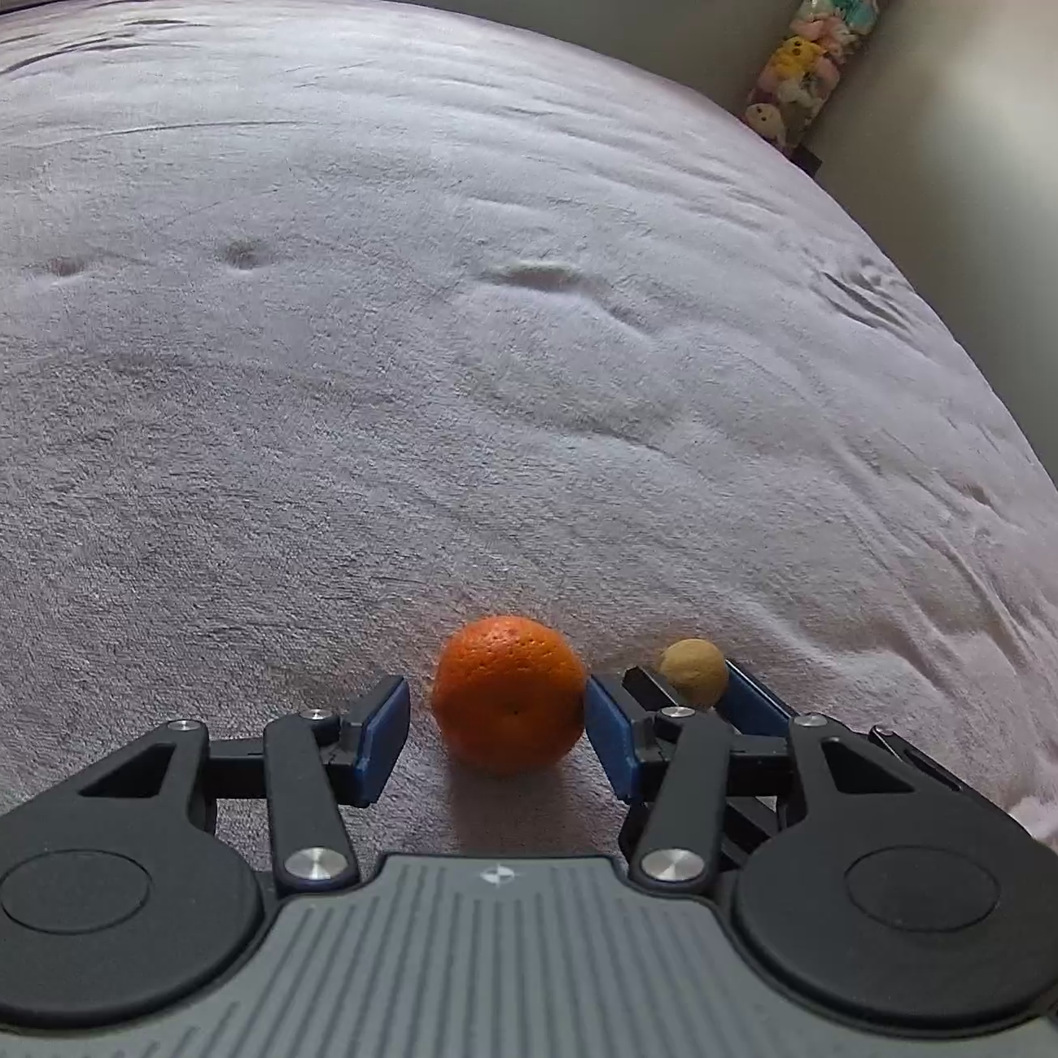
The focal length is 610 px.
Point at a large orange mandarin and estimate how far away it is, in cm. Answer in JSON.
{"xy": [509, 681], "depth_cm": 15.9}
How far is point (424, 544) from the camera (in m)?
0.212
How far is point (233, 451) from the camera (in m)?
0.208
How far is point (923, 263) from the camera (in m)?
1.365
